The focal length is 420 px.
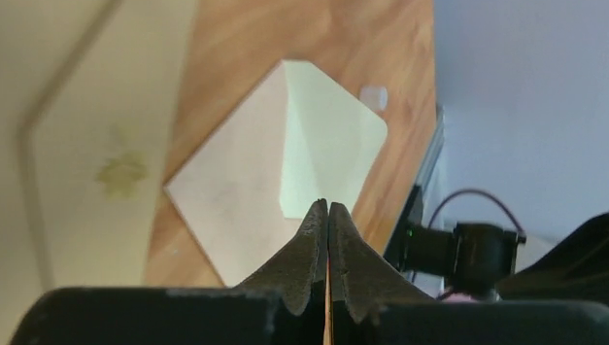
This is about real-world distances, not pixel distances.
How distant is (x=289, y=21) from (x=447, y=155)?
63.8 centimetres

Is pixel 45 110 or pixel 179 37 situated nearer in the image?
pixel 45 110

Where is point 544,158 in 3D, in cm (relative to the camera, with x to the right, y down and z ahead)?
(43.9, -2.5, 73.6)

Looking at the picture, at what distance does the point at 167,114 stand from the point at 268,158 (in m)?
0.085

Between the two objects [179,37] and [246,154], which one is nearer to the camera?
[179,37]

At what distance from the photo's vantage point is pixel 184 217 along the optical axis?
19.8 cm

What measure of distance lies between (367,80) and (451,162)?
1.651 feet

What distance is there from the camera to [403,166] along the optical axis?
54.4cm

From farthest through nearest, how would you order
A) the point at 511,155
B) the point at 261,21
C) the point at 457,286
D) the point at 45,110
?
the point at 511,155, the point at 457,286, the point at 261,21, the point at 45,110

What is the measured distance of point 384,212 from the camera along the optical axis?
48.7 cm

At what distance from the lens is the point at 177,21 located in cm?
18.0

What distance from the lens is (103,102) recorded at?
0.154m

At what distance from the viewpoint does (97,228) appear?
0.521ft

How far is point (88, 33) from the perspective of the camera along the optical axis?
0.146m

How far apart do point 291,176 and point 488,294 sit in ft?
1.064

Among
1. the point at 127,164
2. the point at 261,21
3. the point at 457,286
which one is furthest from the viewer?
the point at 457,286

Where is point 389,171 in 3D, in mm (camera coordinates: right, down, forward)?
(101, -1, 490)

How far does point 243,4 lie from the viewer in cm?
21.8

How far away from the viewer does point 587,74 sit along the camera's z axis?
0.621 meters

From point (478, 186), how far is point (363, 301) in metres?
0.838

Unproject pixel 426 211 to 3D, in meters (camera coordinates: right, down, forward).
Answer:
(0.209, 0.066, 0.706)

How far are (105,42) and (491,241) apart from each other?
18.17 inches

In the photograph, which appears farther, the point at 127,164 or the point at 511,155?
the point at 511,155
